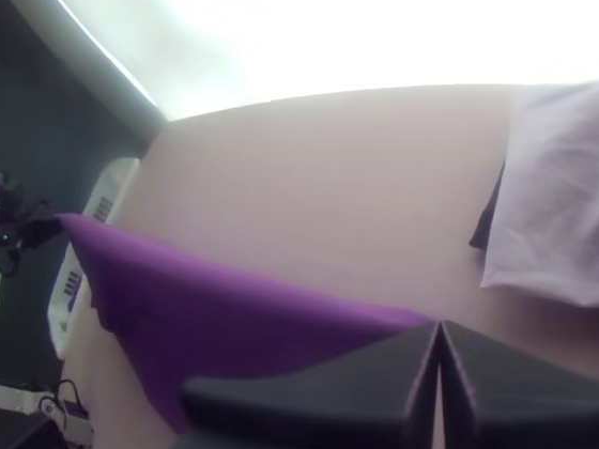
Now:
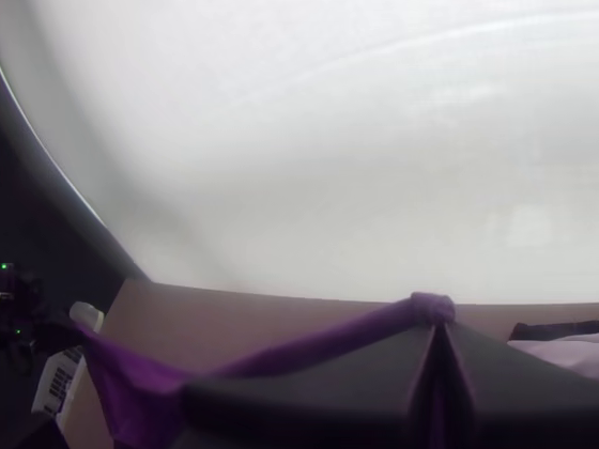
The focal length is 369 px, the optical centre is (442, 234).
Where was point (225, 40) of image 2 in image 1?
out of view
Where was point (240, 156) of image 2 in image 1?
out of view
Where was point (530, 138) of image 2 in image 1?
out of view
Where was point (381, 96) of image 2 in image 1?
out of view
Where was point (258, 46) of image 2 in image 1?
out of view
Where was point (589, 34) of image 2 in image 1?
out of view
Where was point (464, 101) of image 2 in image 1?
out of view
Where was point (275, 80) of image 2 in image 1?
out of view
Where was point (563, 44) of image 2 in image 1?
out of view
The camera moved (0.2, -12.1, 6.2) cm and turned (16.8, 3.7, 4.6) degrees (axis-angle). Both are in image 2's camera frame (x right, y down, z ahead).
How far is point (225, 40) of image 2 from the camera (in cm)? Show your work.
Match in image 1: out of view, so can't triangulate
Depth by eye ≈ 31.4 cm
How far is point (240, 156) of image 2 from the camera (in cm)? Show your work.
Match in image 1: out of view, so can't triangulate
Depth by eye ≈ 43.7 cm
